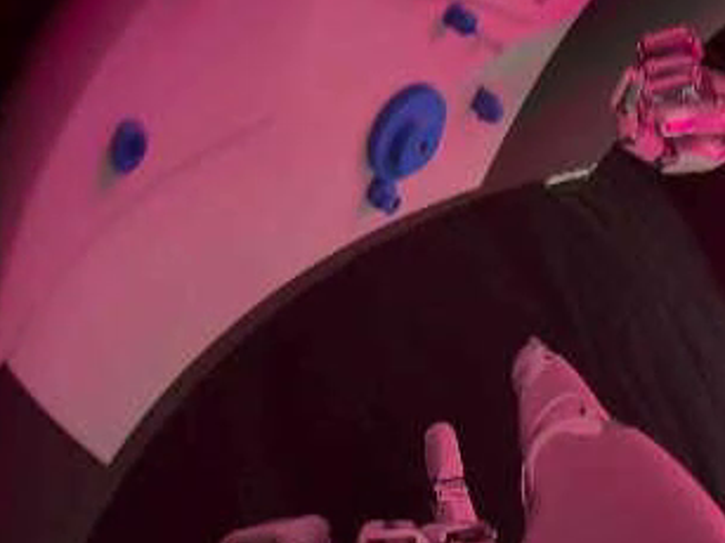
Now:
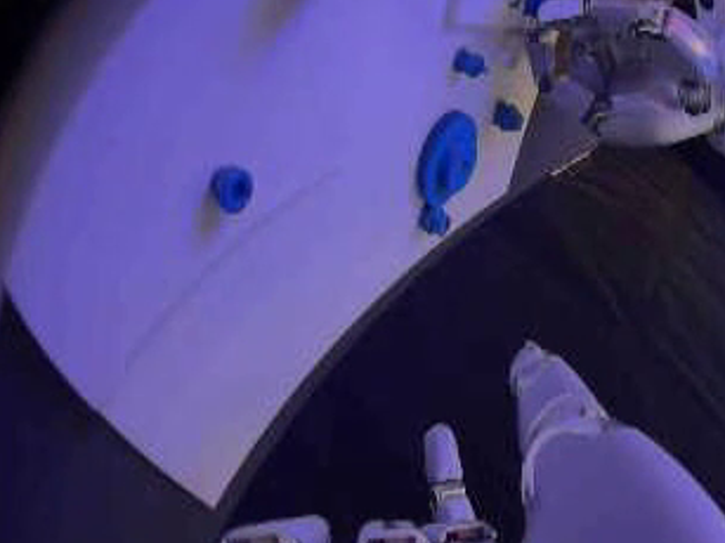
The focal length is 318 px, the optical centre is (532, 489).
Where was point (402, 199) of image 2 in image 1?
[346, 166]
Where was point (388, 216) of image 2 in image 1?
[328, 181]
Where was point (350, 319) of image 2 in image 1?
[275, 285]
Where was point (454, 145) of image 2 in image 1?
[416, 120]
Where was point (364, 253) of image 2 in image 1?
[296, 218]
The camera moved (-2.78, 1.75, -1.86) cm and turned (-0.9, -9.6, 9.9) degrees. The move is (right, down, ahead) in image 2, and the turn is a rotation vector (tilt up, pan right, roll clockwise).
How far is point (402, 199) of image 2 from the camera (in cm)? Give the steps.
In image 1: (346, 166)
Lens distortion: too large to triangulate
Depth by eye ≈ 17.7 cm
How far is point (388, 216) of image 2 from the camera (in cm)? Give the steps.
In image 1: (328, 181)
Lens distortion: too large to triangulate
Depth by eye ≈ 17.5 cm
